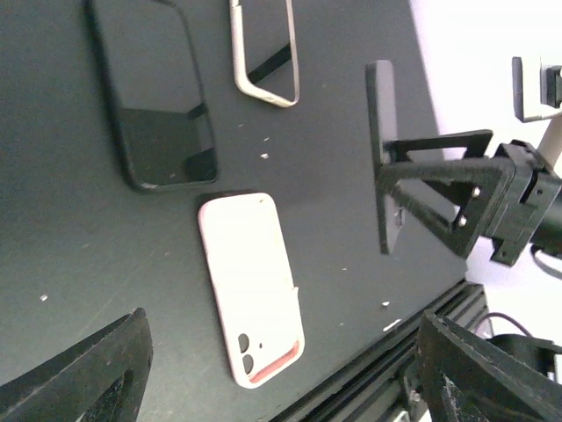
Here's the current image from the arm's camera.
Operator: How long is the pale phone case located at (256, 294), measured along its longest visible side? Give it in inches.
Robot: 6.0
